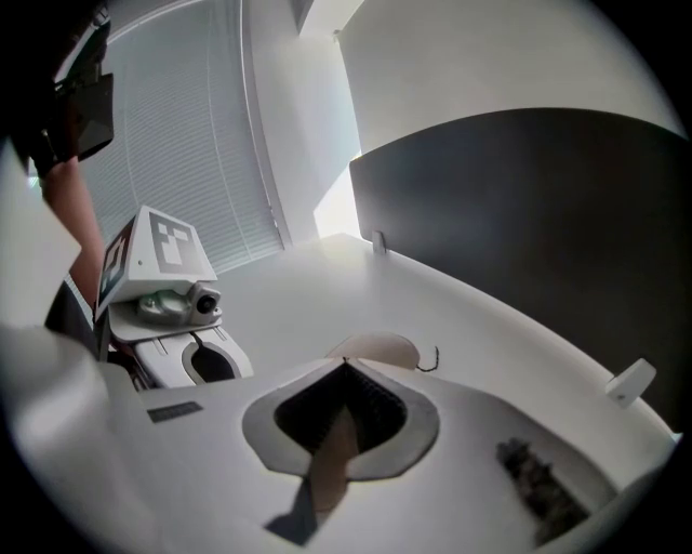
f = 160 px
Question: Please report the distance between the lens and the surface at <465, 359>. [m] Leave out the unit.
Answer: 0.153

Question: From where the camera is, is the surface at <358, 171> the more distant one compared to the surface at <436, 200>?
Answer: Yes

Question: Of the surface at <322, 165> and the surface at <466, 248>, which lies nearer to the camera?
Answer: surface at <466, 248>

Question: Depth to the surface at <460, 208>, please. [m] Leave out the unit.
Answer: 0.195

